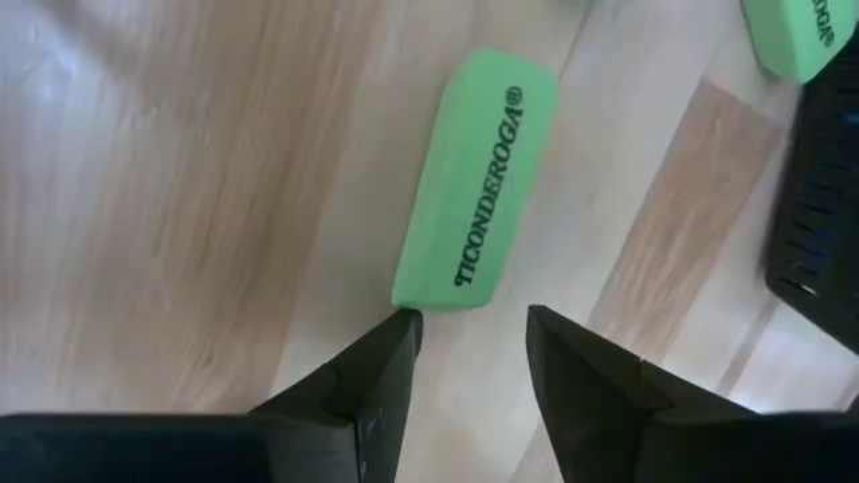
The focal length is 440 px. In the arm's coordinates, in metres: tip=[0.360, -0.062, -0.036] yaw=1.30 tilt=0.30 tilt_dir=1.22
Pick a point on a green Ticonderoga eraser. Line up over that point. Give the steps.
Green Ticonderoga eraser: pixel (478, 199)
Where the gripper would land: (470, 318)
Error right in the image ≈ -0.002 m
Error up in the image ≈ 0.033 m
Image right, in the arm's axes = (cos(yaw), sin(yaw)) = (cos(1.30), sin(1.30)) = (0.267, 0.964)
Image up, in the arm's axes = (-sin(yaw), cos(yaw)) = (-0.964, 0.267)
Move = error right · image right + error up · image up = -0.002 · (0.267, 0.964) + 0.033 · (-0.964, 0.267) = (-0.032, 0.007) m
New position = tip + move = (0.360, -0.062) + (-0.032, 0.007) = (0.328, -0.055) m
Distance to move = √((-0.032)² + 0.007²) = 0.033 m
Lined up before moving (within 0.02 m)? 0.033 ≥ 0.02, so no
